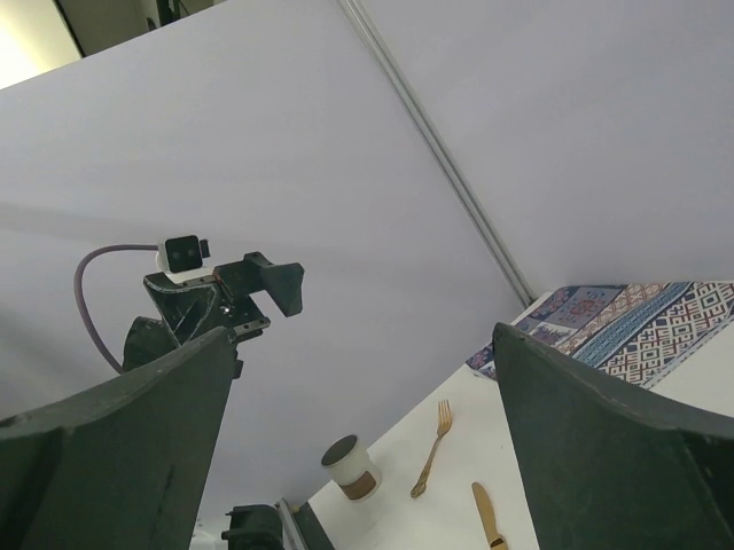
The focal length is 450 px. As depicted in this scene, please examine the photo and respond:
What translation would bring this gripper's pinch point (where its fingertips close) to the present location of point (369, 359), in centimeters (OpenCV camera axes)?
(0.5, 15.2, 82.5)

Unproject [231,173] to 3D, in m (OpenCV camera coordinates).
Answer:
(-0.275, -0.216, 0.894)

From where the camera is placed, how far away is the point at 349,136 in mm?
985

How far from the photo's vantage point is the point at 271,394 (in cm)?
89.9

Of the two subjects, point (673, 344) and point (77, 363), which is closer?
point (673, 344)

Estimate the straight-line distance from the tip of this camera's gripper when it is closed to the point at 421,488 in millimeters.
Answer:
602

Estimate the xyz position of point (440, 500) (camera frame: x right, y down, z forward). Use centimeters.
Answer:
(10.2, 30.5, 62.0)

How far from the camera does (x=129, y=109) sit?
0.834 metres

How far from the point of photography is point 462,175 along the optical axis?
41.53 inches

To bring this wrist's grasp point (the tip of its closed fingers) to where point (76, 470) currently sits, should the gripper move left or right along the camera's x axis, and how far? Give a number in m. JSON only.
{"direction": "left", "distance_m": 0.043}

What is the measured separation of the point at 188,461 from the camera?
110 mm

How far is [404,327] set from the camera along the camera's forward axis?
1007 mm

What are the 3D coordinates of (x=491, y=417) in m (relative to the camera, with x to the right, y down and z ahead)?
(0.201, 0.223, 0.728)

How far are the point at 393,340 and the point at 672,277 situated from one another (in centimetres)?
53.9

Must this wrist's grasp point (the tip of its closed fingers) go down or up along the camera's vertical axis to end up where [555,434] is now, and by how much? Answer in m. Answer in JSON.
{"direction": "down", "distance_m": 0.017}

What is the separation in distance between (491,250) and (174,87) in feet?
2.545

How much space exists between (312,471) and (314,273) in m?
0.410

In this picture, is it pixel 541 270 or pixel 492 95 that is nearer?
pixel 492 95

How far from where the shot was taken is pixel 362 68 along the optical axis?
1.004m

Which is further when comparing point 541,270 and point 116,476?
point 541,270

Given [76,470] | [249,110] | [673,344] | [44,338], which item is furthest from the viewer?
[249,110]

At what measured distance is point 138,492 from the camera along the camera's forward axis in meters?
0.086

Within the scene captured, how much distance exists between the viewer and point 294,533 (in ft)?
2.491

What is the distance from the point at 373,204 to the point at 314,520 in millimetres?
637

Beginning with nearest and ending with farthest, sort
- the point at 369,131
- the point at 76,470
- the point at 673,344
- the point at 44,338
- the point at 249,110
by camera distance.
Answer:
1. the point at 76,470
2. the point at 673,344
3. the point at 44,338
4. the point at 249,110
5. the point at 369,131

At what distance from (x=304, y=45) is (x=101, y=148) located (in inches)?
18.26
